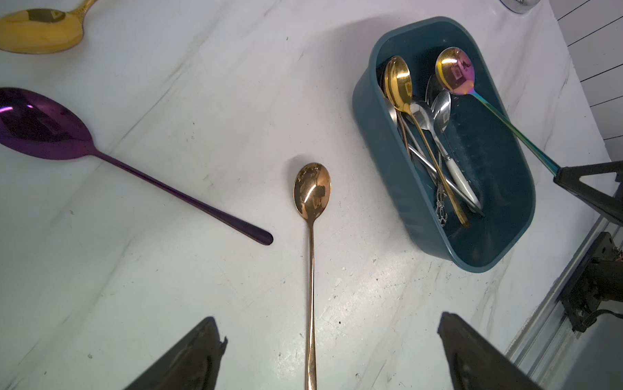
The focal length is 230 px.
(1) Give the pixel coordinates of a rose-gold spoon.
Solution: 312,193
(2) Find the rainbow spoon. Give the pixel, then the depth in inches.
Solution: 455,72, 10 inches
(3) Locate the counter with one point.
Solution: 145,289
